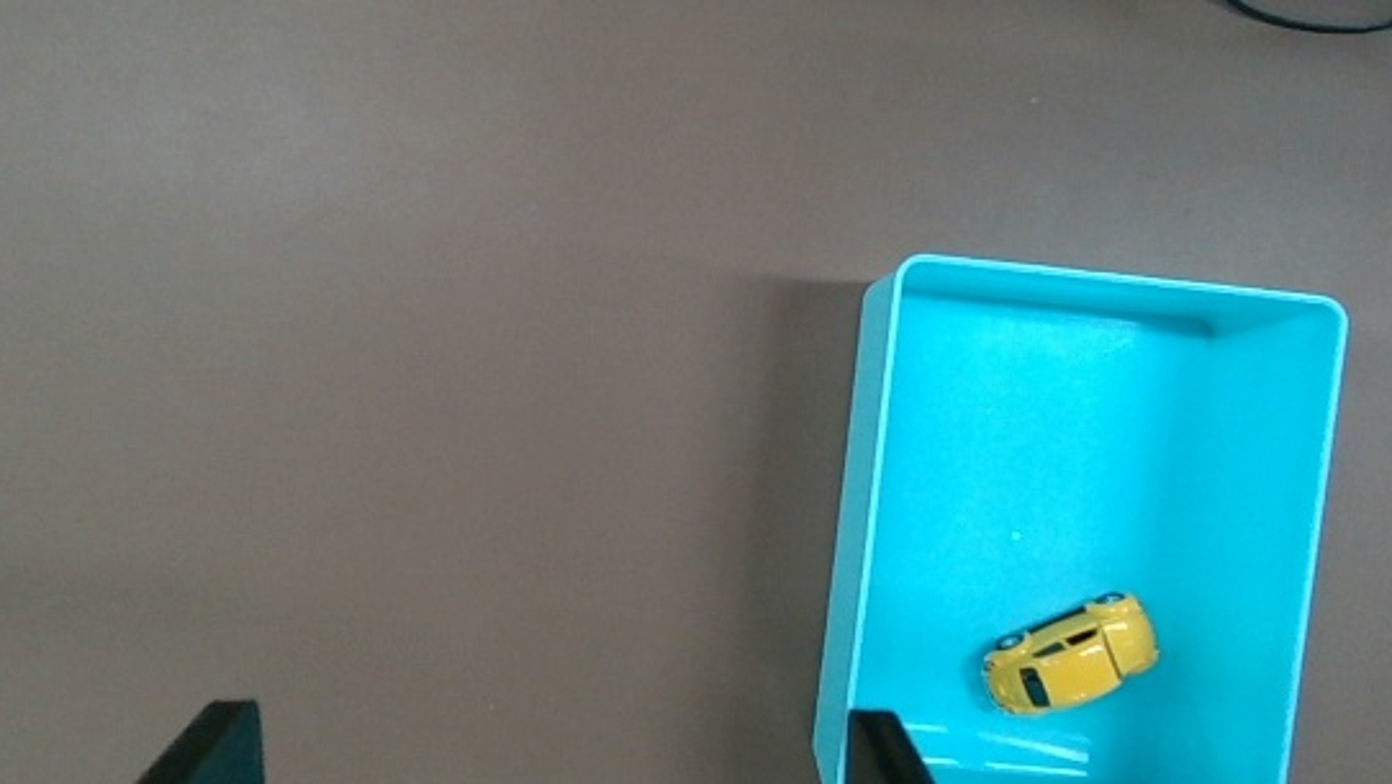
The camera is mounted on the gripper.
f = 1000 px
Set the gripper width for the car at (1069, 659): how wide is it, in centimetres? 5.0
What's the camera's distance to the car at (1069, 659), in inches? 22.9
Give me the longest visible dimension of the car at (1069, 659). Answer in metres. 0.104
